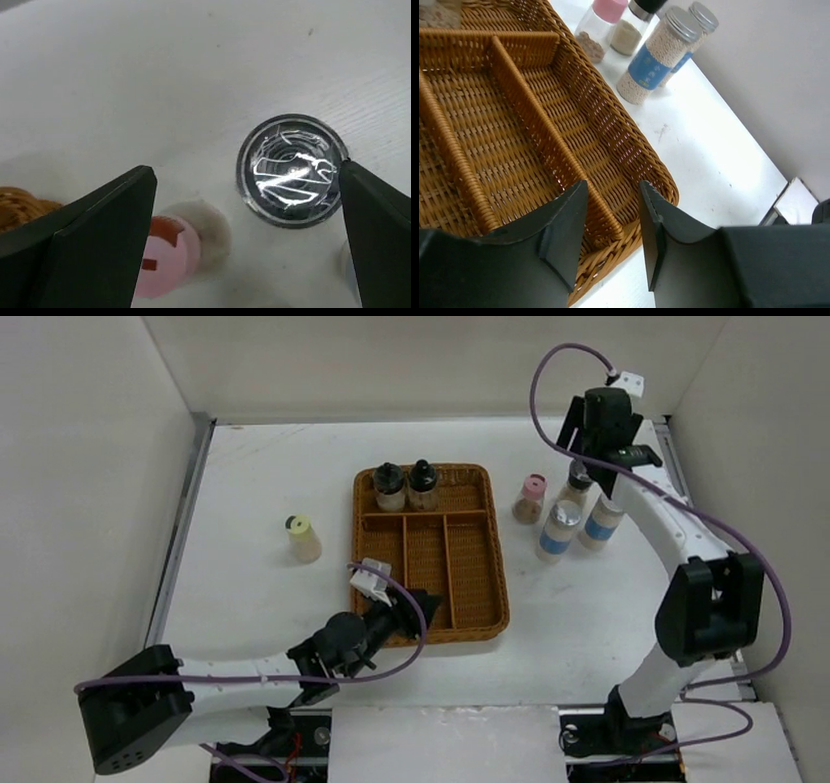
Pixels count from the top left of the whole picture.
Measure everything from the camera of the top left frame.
Operator: What distance is the grey-capped bottle near (289, 171) from the camera at, in centimeters? Roughly is fine. Digits only.
Robot: 22
Operator: The gripper must shift which way to line up with the grey-capped bottle near (289, 171), left or right?
Robot: right
